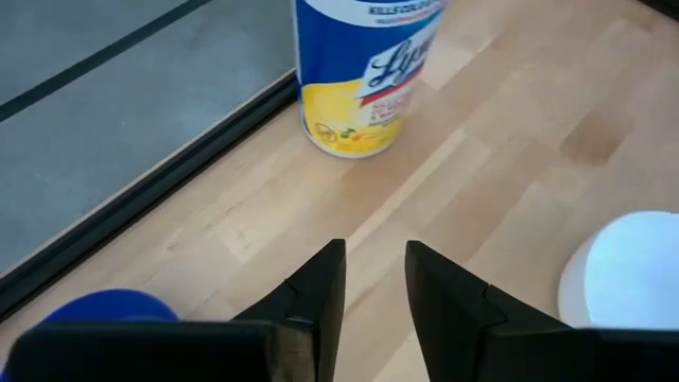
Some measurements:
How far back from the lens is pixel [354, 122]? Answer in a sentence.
From the lens, pixel [354, 122] is about 11.4 inches away.
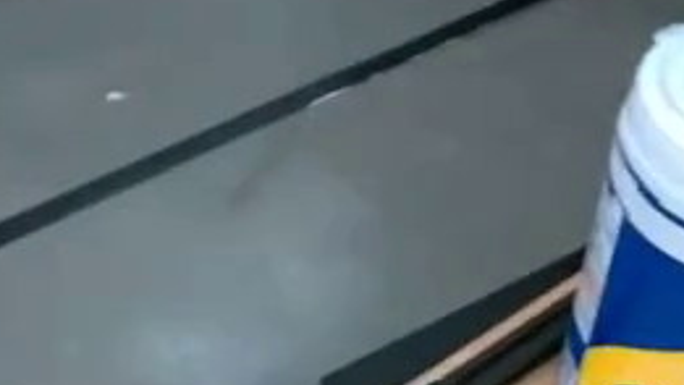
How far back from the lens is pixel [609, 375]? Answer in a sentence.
From the lens, pixel [609, 375] is about 15.1 inches away.
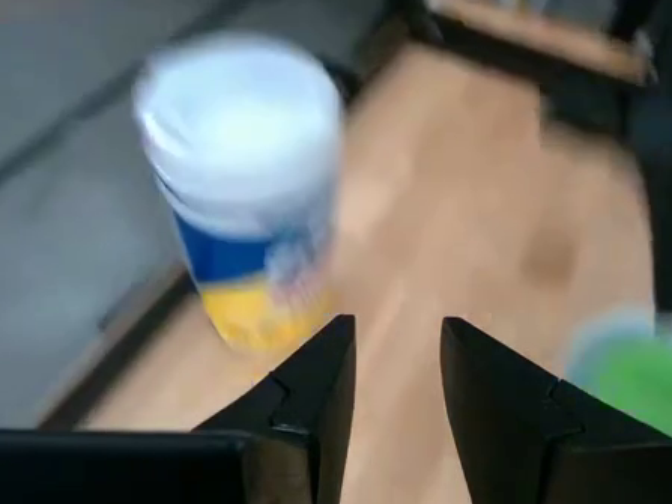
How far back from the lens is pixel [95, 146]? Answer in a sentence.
From the lens, pixel [95, 146] is about 66.8 inches away.
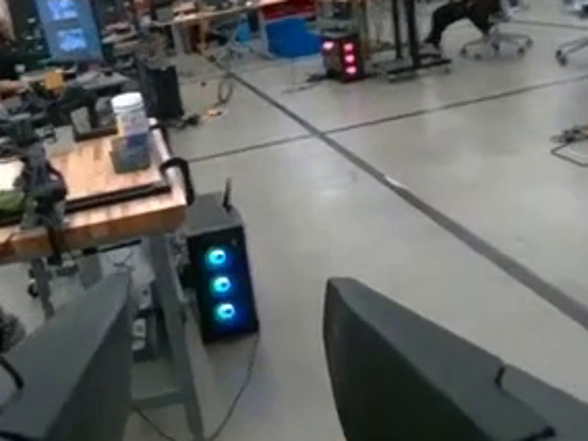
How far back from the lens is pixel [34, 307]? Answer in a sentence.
From the lens, pixel [34, 307] is about 119.6 inches away.
